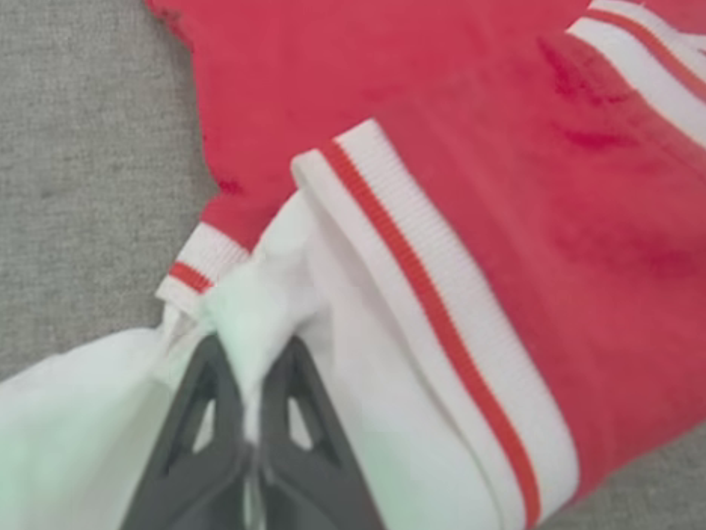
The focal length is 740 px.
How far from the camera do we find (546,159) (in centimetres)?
15.2

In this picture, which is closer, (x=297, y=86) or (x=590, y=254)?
(x=590, y=254)

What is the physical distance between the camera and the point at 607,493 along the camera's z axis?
158 mm

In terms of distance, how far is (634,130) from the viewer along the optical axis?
0.16 metres

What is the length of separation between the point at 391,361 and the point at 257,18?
110mm

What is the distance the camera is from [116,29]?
0.19 metres

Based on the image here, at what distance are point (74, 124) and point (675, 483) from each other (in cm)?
15.5

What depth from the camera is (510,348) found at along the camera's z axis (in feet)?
0.43

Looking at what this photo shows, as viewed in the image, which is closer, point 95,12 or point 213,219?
point 213,219

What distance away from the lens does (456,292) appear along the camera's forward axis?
13.3 centimetres

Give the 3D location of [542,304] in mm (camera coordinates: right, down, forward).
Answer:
(33, 7, 138)

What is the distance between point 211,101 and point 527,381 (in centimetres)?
9.5

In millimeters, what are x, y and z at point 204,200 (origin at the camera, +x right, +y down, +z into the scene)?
(-35, -15, 169)

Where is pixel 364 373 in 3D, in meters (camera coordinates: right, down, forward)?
(0.002, 0.018, 0.124)

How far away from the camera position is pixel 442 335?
5.08 inches

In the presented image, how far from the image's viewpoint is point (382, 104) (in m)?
0.18

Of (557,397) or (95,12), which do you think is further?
(95,12)

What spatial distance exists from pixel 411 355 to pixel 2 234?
0.10 m

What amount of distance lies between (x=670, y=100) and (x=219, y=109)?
0.10 meters

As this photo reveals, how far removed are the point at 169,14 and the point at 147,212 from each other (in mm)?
58

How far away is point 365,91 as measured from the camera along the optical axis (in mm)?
185
